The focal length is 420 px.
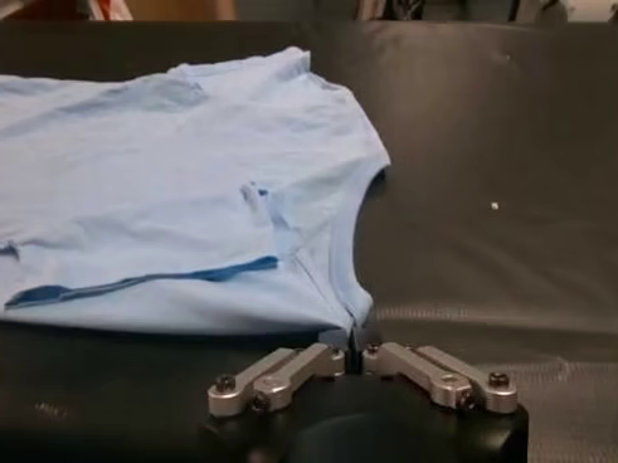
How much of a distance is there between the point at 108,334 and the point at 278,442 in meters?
0.169

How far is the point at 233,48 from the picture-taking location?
1.794ft

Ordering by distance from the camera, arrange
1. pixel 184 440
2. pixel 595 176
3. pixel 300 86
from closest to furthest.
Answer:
1. pixel 184 440
2. pixel 595 176
3. pixel 300 86

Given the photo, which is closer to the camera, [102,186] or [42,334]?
[42,334]

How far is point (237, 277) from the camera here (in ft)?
0.869

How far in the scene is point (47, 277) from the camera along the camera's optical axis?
276mm

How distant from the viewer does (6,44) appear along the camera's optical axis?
0.602 meters

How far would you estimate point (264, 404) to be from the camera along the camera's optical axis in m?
0.150

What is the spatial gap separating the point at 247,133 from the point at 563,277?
0.277 meters

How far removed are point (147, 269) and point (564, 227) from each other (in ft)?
0.962

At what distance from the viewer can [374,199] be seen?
1.059ft

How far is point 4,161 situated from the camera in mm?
372

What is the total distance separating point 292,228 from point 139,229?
10.6 centimetres

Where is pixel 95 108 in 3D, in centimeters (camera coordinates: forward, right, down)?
(42.8, -21.5, -12.4)

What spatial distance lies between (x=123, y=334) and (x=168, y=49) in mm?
434

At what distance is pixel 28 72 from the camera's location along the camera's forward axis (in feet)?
1.751

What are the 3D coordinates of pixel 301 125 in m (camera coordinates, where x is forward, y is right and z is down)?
(0.379, -0.006, -0.096)

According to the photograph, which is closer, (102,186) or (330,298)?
(330,298)

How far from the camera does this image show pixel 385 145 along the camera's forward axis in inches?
14.84

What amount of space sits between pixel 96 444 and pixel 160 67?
1.452 feet

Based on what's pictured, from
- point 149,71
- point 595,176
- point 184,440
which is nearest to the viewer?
point 184,440

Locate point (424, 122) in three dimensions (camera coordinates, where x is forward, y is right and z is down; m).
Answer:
(0.400, 0.113, -0.106)

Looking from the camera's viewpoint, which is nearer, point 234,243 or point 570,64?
point 234,243
